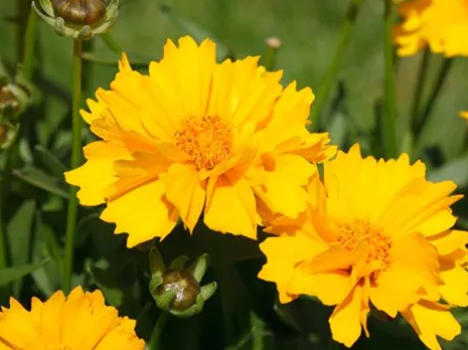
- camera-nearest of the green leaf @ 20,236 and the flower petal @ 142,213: the flower petal
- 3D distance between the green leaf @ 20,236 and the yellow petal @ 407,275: 4 inches
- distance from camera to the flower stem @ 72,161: 13 inches
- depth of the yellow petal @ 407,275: 12 inches
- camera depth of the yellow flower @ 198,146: 12 inches
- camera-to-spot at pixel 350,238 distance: 12 inches
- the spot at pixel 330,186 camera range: 13 inches
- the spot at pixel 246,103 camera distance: 13 inches
